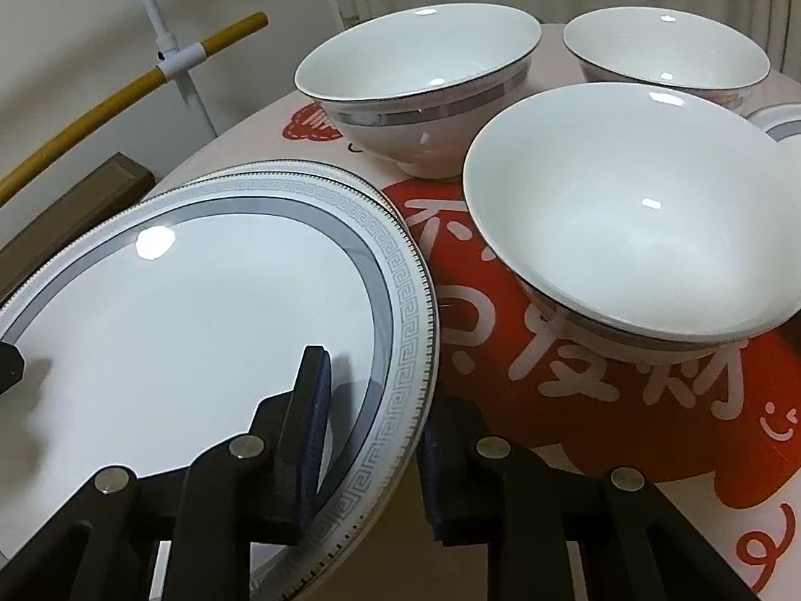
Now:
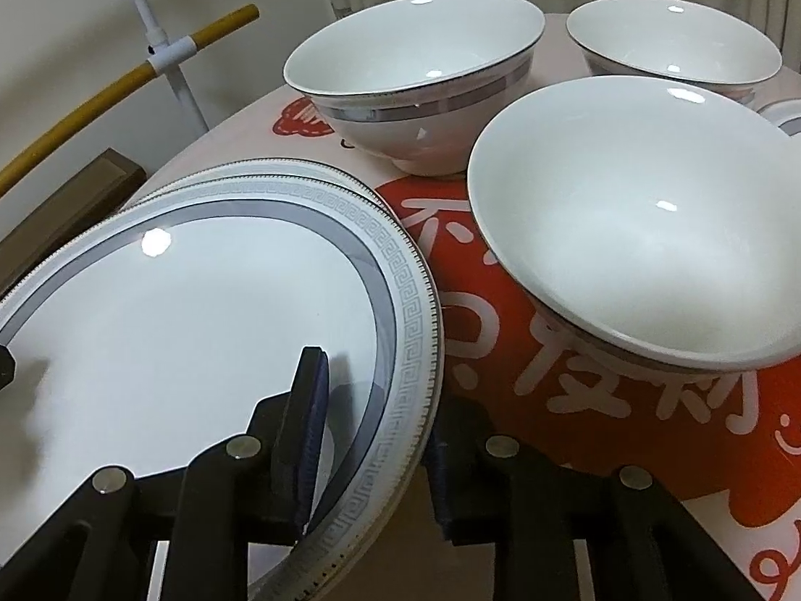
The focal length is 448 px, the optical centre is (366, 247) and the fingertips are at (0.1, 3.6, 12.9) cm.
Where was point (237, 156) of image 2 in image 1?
[244, 159]
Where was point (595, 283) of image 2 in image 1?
[586, 275]
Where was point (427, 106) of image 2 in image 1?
[429, 111]
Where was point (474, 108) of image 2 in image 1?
[473, 113]
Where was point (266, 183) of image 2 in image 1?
[268, 181]
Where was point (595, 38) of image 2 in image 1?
[590, 48]
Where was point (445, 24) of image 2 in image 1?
[448, 35]
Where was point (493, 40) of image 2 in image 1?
[492, 49]
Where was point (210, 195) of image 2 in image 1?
[213, 192]
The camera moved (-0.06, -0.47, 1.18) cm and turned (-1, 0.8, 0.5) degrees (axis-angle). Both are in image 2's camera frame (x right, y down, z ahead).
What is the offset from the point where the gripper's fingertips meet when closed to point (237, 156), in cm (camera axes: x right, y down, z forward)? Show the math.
Same point in image 1: (244, 159)
Lens distortion: small
With the camera's turn undone = (244, 159) rotated by (1, -0.8, -0.5) degrees = (236, 152)
Parallax in y = 152 − 156 = -4 px, too small to triangulate
Estimated depth ≈ 28.3 cm
Right of the camera ≈ -8.5 cm
Down from the camera ≈ -6.1 cm
From the fingertips = (right, down, depth) − fingertips = (-8.5, -6.1, 28.3) − (0.1, 3.6, 12.9) = (-8.6, -9.7, 15.4) cm
If I closed now, would that point be between the fingertips? no
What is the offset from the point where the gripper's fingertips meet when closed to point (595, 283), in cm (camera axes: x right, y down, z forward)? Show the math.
Same point in image 1: (586, 275)
Lens distortion: too large to triangulate
Estimated depth ≈ 13.5 cm
Right of the camera ≈ 7.7 cm
Down from the camera ≈ 1.2 cm
From the fingertips = (right, down, depth) − fingertips = (7.7, 1.2, 13.5) − (0.1, 3.6, 12.9) = (7.6, -2.4, 0.6) cm
If I closed now, would that point be between the fingertips? no
